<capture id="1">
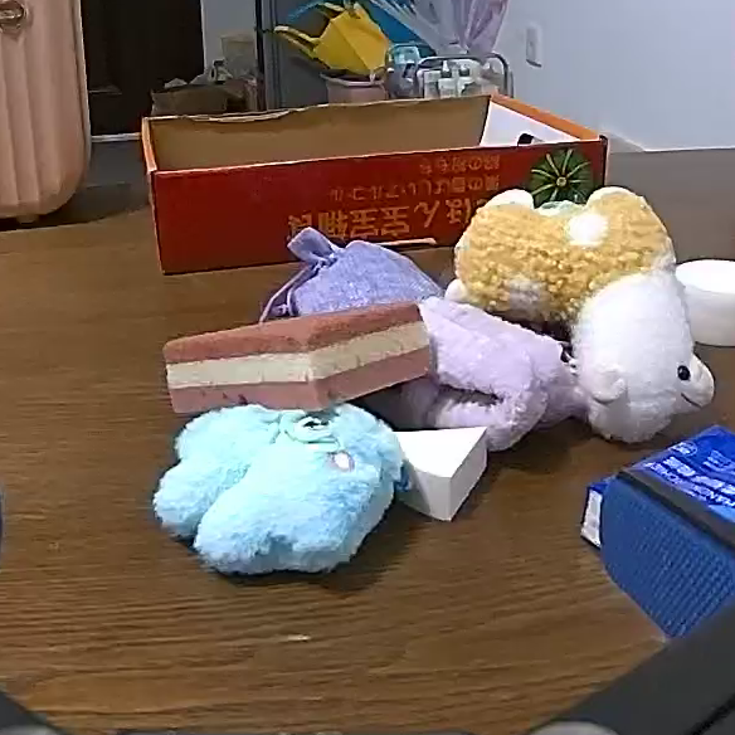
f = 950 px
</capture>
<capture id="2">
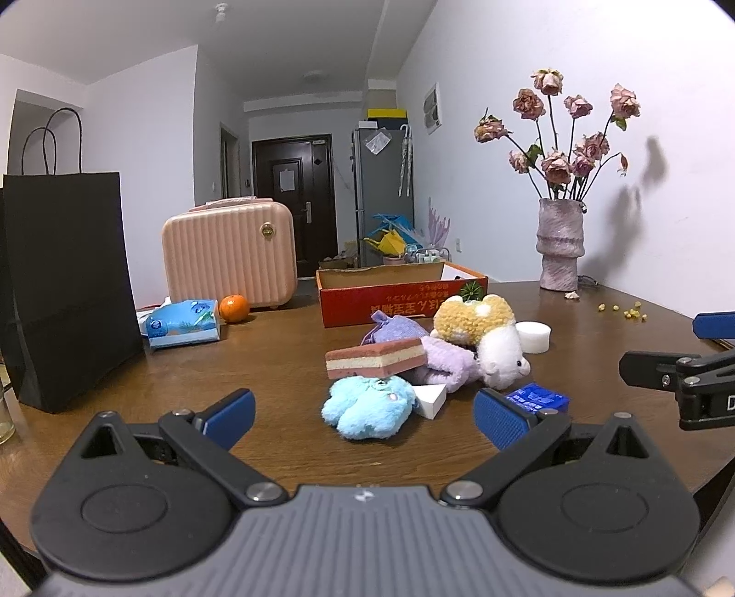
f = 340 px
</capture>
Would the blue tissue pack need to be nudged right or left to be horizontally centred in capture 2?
Right.
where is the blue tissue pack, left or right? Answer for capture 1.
Right.
